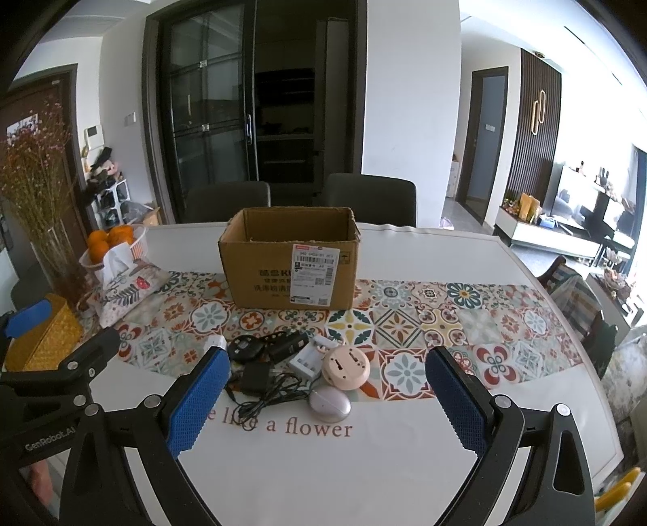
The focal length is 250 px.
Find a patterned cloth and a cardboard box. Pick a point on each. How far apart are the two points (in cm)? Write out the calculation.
Patterned cloth: pixel (504, 333), depth: about 42.7 cm
Cardboard box: pixel (284, 256), depth: about 40.7 cm
Offset across the image: about 47.6 cm
Depth offset = 42.7 - 40.7 = 2.0 cm
Distance = sqrt(offset across the image^2 + depth offset^2) = sqrt(47.6^2 + 2.0^2) = 47.6 cm
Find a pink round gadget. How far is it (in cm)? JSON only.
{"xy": [344, 367], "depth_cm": 34.7}
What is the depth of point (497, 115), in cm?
246.0
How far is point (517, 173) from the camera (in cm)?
200.2
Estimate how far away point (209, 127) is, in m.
1.403
